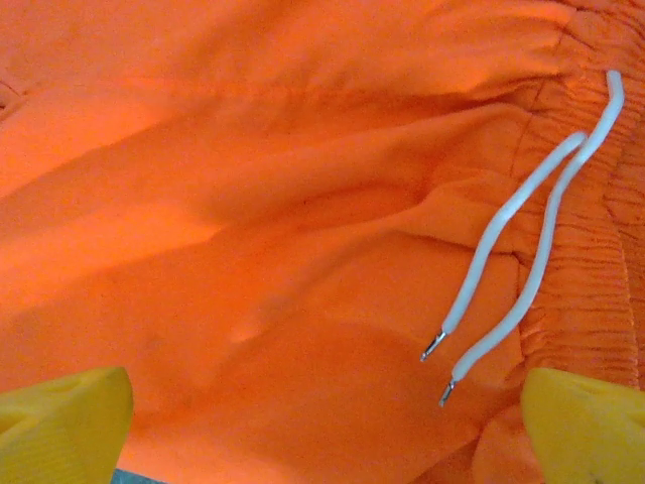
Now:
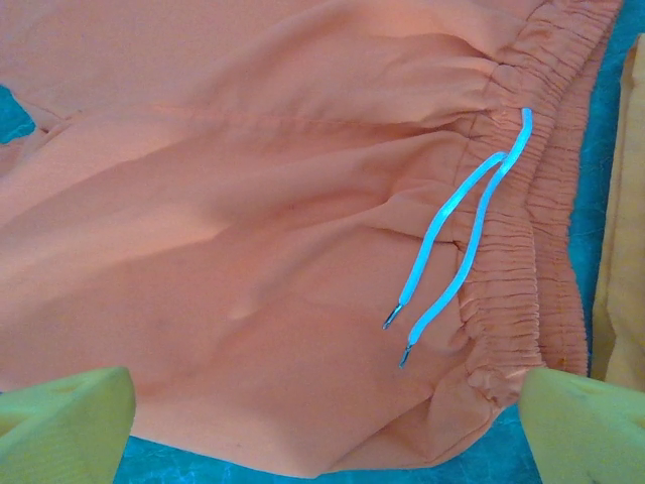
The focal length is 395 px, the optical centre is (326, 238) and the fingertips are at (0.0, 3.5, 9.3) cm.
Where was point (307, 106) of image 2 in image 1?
[323, 73]
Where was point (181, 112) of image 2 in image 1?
[163, 83]
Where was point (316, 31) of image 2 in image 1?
out of view
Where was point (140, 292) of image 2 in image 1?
[125, 305]
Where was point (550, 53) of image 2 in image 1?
out of view
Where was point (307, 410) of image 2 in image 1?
[327, 453]
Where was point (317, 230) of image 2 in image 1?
[338, 236]
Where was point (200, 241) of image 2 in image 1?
[192, 245]
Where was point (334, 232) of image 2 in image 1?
[358, 238]
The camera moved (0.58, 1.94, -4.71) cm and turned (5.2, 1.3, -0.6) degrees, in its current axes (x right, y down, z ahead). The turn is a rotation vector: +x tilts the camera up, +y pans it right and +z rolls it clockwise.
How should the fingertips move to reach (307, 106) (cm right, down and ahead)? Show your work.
Match in image 1: (323, 73)
Lens distortion: small
Corrected for the turn = (323, 73) rotated by (-5.2, -1.3, 0.6) degrees = (316, 114)
Shift in x = 316 - 307 = 9 px, too small to triangulate
Estimated depth ≈ 24.1 cm
Right of the camera = (x - centre x) * depth / focal length = (307 - 326) * 24.1 / 395 = -1.2 cm
Down from the camera = (y - centre y) * depth / focal length = (106 - 238) * 24.1 / 395 = -8.1 cm
From the fingertips = (right, down, depth) - fingertips = (-1.2, -8.1, 24.1) - (0.0, 3.5, 9.3) = (-1.2, -11.6, 14.8) cm
Between the fingers? no
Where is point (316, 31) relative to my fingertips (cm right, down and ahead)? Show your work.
Match in image 1: out of view, so can't triangulate
Estimated depth ≈ 23.9 cm
Right of the camera = (x - centre x) * depth / focal length = (316 - 326) * 23.9 / 395 = -0.6 cm
Down from the camera = (y - centre y) * depth / focal length = (31 - 238) * 23.9 / 395 = -12.5 cm
From the fingertips = (right, down, depth) - fingertips = (-0.6, -12.5, 23.9) - (0.0, 3.5, 9.3) = (-0.6, -16.0, 14.6) cm
Between the fingers? no
